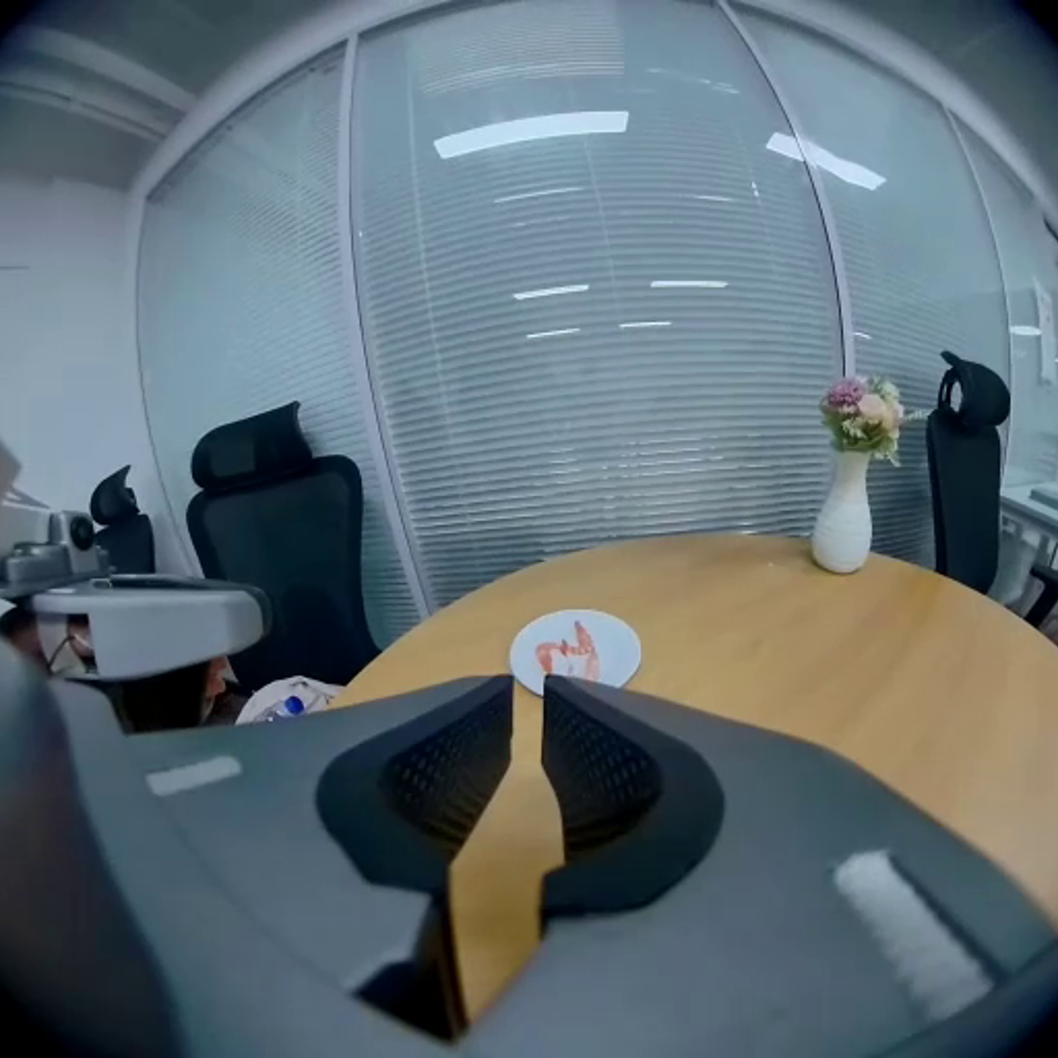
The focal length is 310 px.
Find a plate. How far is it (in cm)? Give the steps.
Position in the image: (577, 651)
Opposite edges: (508, 657), (640, 643)
Apparent span = √((640 − 508)² + (657 − 643)²) = 133 px
True span ≈ 15.5 cm
Distance from the camera = focal length × true span ÷ apparent span = 310 × 15.5 ÷ 133 = 36.1 cm
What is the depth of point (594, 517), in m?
0.68
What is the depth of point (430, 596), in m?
0.78
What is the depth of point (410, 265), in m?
0.53
